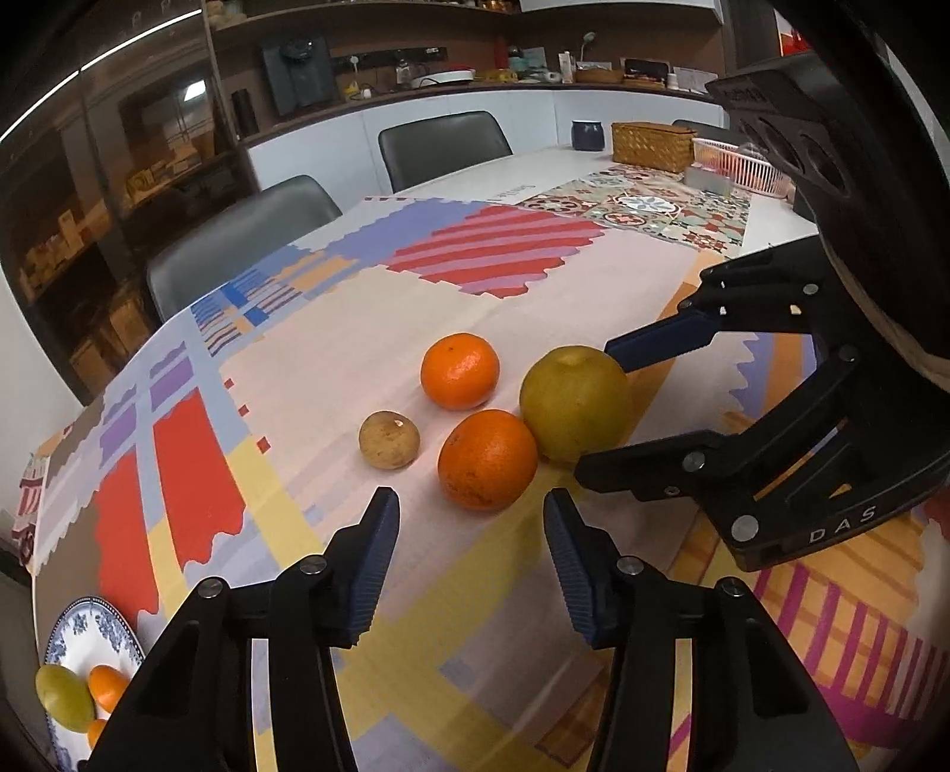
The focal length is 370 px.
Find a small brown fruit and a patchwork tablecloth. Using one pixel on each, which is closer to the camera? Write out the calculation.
Small brown fruit: at (389, 440), depth ≈ 15.8 cm
Patchwork tablecloth: at (564, 285), depth ≈ 26.3 cm
Comparison: 15.8 < 26.3
Answer: small brown fruit
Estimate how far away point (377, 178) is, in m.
1.01
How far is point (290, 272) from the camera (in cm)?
39.6
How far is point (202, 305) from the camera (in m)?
0.41
